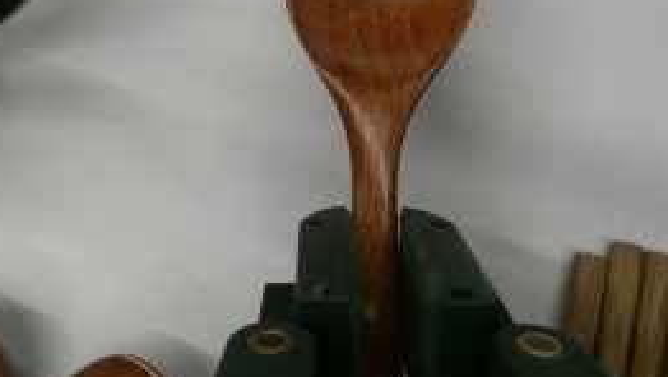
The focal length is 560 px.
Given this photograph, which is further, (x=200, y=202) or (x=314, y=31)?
(x=200, y=202)

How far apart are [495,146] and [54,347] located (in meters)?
0.13

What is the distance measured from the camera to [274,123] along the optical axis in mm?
157

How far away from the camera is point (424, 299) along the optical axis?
0.08 meters

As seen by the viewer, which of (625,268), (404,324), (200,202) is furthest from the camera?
(200,202)

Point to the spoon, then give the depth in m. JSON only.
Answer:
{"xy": [378, 21], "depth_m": 0.100}

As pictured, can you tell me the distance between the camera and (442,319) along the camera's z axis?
2.80 inches

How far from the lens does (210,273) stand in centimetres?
14.3

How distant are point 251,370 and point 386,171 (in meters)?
0.05

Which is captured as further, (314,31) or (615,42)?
(615,42)

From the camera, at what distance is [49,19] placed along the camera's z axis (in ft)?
0.58

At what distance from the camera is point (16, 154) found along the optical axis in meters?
0.16

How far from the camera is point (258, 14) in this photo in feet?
0.56

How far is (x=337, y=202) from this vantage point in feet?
0.48

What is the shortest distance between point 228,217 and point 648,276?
0.10 metres

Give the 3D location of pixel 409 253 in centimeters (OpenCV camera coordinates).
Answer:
(1.2, 1.1, 8.9)

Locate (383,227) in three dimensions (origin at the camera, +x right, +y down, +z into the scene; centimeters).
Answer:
(0.8, 0.7, 9.5)

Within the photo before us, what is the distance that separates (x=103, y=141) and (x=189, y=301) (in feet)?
0.18
